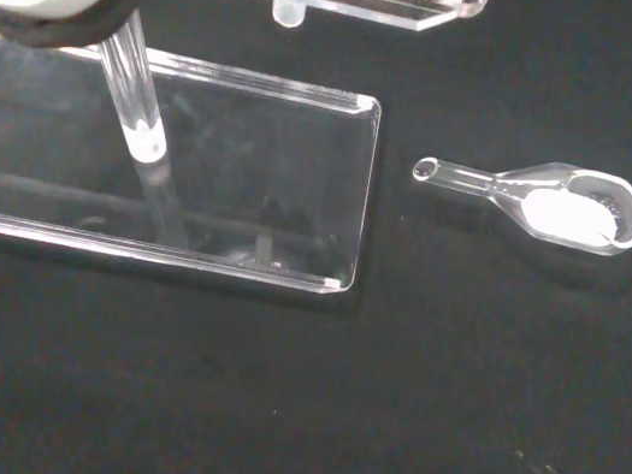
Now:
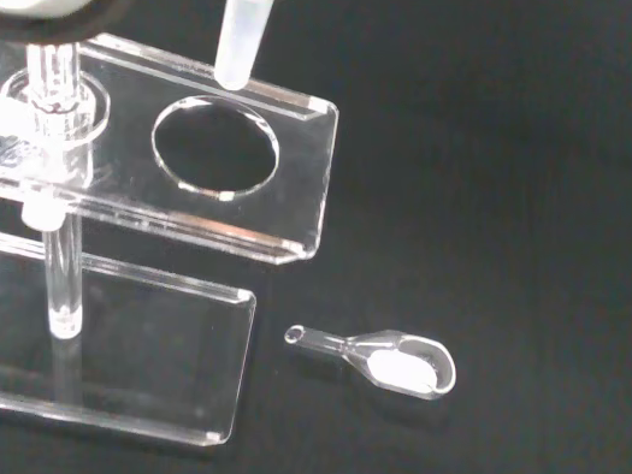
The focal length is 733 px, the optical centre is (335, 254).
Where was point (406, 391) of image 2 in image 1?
[573, 244]
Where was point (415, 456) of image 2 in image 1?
[582, 327]
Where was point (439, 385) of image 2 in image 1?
[621, 237]
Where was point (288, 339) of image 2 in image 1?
[417, 176]
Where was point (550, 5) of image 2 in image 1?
out of view
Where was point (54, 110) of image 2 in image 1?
out of view
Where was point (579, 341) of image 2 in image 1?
out of view
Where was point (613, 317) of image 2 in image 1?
out of view
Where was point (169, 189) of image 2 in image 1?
out of view
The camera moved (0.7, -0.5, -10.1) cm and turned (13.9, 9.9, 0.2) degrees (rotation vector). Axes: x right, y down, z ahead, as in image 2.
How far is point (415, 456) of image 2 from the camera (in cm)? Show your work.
Same point in image 1: (582, 327)
Lens distortion: small
Corrected for the turn = (582, 327) rotated by (-13.9, -9.9, -0.2) degrees = (457, 507)
Shift in y = 507 - 456 = 51 px
Pixels from centre = 507 - 254 = 253 px
Depth = (focal length · move down - pixels from centre · move ahead) / shift = (733 · (-0.5) - 253 · (-10.1)) / 51 = (-366.5 - (-2555.3)) / 51 = 2188.8 / 51 = 42.9 cm
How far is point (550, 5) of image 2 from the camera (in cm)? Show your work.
Same point in image 1: out of view, so can't triangulate
Depth ≈ 71.0 cm
